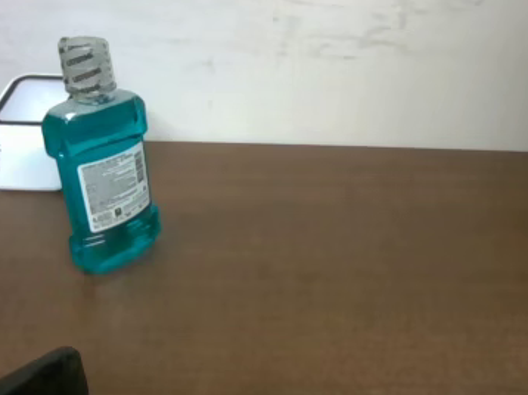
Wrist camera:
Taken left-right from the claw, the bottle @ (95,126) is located 15.6 centimetres to the left.
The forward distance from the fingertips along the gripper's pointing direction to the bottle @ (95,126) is 25.2 centimetres.
